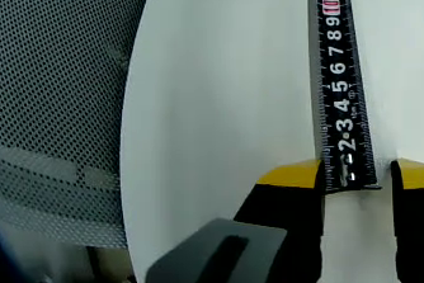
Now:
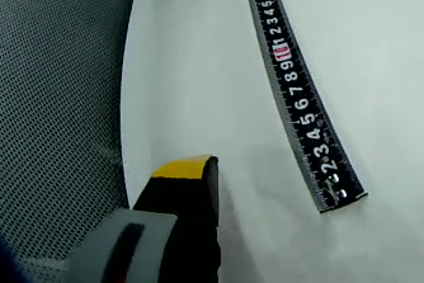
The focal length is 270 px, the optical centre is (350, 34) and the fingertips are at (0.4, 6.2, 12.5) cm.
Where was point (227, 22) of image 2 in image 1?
out of view
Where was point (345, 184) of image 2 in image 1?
[357, 168]
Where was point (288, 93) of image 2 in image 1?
[327, 52]
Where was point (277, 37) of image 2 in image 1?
out of view
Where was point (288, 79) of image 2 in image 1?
[331, 37]
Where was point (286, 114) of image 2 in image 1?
[317, 74]
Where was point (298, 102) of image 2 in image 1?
[335, 65]
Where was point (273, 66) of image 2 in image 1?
[318, 18]
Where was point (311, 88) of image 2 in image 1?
[353, 54]
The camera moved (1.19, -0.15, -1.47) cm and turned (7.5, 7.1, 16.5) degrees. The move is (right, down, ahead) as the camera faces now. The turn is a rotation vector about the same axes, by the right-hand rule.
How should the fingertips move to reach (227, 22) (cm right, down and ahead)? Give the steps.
Same point in image 1: out of view, so can't triangulate
Estimated depth ~ 20.7 cm
Right of the camera ~ -10.1 cm
Down from the camera ~ -1.0 cm
From the fingertips = (right, down, depth) - fingertips = (-10.1, -1.0, 20.7) - (0.4, 6.2, 12.5) = (-10.5, -7.2, 8.2) cm
Between the fingers? no
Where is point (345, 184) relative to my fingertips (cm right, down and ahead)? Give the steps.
Same point in image 1: (357, 168)
Lens distortion: too large to triangulate
Estimated depth ~ 12.0 cm
Right of the camera ~ -0.3 cm
Down from the camera ~ 7.4 cm
From the fingertips = (right, down, depth) - fingertips = (-0.3, 7.4, 12.0) - (0.4, 6.2, 12.5) = (-0.7, 1.2, -0.5) cm
Between the fingers? maybe
